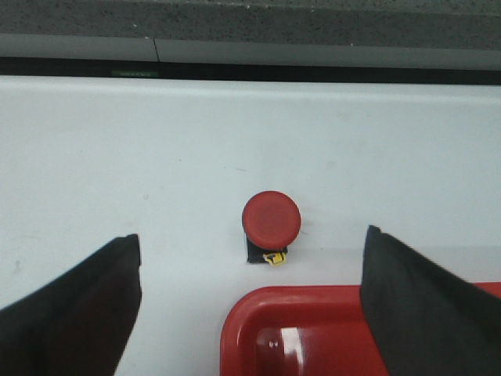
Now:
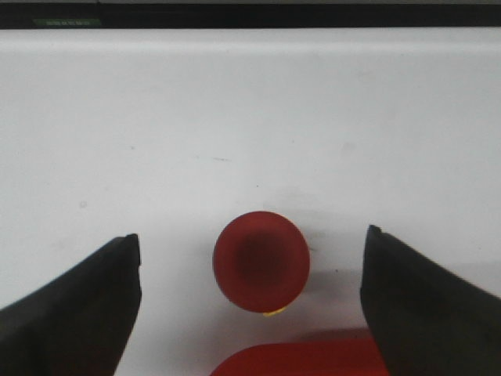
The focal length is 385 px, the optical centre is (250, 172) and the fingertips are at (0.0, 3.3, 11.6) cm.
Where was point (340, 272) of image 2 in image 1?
[324, 250]
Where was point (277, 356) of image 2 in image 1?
[278, 292]
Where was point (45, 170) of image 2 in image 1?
[120, 173]
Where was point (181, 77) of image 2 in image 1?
[215, 113]
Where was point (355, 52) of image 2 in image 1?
[335, 99]
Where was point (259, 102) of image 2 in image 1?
[268, 131]
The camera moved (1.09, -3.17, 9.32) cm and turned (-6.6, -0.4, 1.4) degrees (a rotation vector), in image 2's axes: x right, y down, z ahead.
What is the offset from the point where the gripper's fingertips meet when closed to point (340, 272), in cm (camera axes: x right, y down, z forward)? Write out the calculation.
Match in image 1: (324, 250)
Lens distortion: small
With the camera's turn undone = (324, 250) rotated by (6.6, 0.4, -1.4) degrees = (327, 203)
Disparity in y = 203 - 272 = -69 px
Pixels from centre = 203 - 172 = 31 px
Depth = (focal length * move down - pixels from centre * move ahead) / disparity = (385 * (-3.17) - 31 * 9.32) / (-69) = (-1220.45 - 288.92) / (-69) = -1509.37 / (-69) = 21.9 cm
Right of the camera = (x - centre x) * depth / focal length = (340 - 250) * 21.9 / 385 = 5.1 cm
Down from the camera = (y - centre y) * depth / focal length = (272 - 172) * 21.9 / 385 = 5.7 cm
From the fingertips = (right, down, depth) - fingertips = (5.1, 5.7, 21.9) - (0.0, 3.3, 11.6) = (5.1, 2.4, 10.3) cm
Would the fingertips close on that exact spot? no
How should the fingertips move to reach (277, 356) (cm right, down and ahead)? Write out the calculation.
Match in image 1: (278, 292)
Lens distortion: small
With the camera's turn undone = (278, 292) rotated by (6.6, 0.4, -1.4) degrees = (282, 244)
Disparity in y = 244 - 356 = -112 px
Pixels from centre = 244 - 172 = 72 px
Depth = (focal length * move down - pixels from centre * move ahead) / disparity = (385 * (-3.17) - 72 * 9.32) / (-112) = (-1220.45 - 671.04) / (-112) = -1891.49 / (-112) = 16.9 cm
Right of the camera = (x - centre x) * depth / focal length = (277 - 250) * 16.9 / 385 = 1.2 cm
Down from the camera = (y - centre y) * depth / focal length = (356 - 172) * 16.9 / 385 = 8.1 cm
From the fingertips = (right, down, depth) - fingertips = (1.2, 8.1, 16.9) - (0.0, 3.3, 11.6) = (1.2, 4.8, 5.3) cm
Would the fingertips close on that exact spot? no
